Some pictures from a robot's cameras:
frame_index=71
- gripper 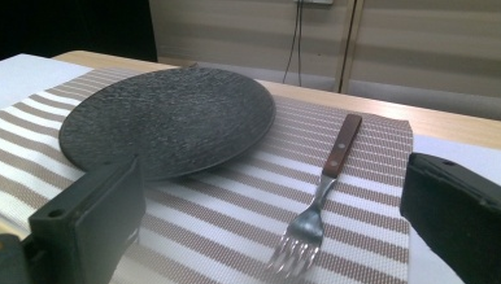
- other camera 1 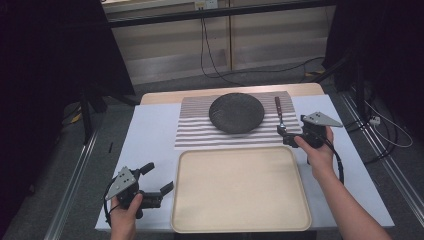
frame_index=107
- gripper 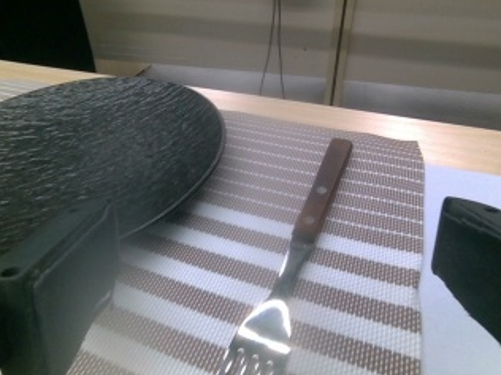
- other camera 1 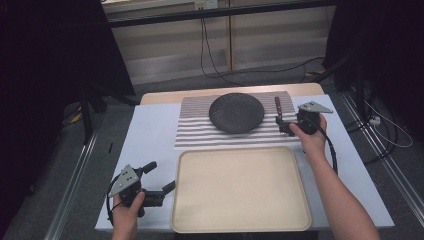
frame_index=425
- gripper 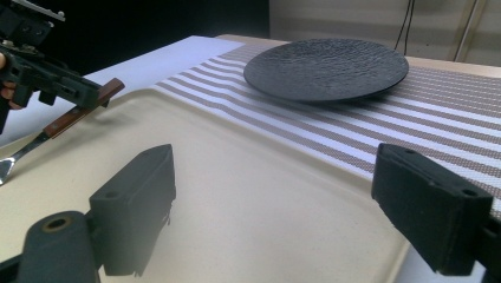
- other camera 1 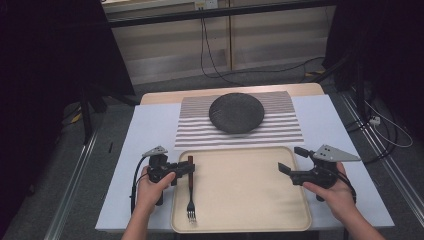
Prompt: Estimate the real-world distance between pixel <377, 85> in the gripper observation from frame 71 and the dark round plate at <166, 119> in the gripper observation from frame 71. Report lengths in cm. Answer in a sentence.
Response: The straight-line distance between pixel <377, 85> in the gripper observation from frame 71 and the dark round plate at <166, 119> in the gripper observation from frame 71 is 125.7 centimetres.

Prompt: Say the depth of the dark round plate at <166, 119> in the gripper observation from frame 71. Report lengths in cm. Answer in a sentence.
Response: The picture puts the dark round plate at <166, 119> in the gripper observation from frame 71 at a depth of 29.6 centimetres.

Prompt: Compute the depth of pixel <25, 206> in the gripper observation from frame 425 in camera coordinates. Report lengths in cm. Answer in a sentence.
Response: As far as I can tell, pixel <25, 206> in the gripper observation from frame 425 is 22.4 centimetres from the camera.

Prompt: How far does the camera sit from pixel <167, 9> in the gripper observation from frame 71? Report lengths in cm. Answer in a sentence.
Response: From where the picture was taken, pixel <167, 9> in the gripper observation from frame 71 is about 146.6 centimetres away.

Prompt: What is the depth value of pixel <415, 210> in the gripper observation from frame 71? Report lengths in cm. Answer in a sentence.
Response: The distance between the lens and pixel <415, 210> in the gripper observation from frame 71 is 8.5 centimetres.

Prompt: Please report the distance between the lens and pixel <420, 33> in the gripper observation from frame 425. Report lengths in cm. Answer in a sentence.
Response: The range from the camera to pixel <420, 33> in the gripper observation from frame 425 is 121.4 centimetres.

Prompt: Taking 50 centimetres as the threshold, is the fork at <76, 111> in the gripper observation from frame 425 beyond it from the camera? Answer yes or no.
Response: No

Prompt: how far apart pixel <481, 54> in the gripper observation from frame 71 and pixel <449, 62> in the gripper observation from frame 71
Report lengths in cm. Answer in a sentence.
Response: The distance of pixel <481, 54> in the gripper observation from frame 71 from pixel <449, 62> in the gripper observation from frame 71 is about 10.0 centimetres.

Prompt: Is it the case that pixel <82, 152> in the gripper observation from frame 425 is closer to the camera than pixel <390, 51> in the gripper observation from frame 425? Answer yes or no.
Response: Yes

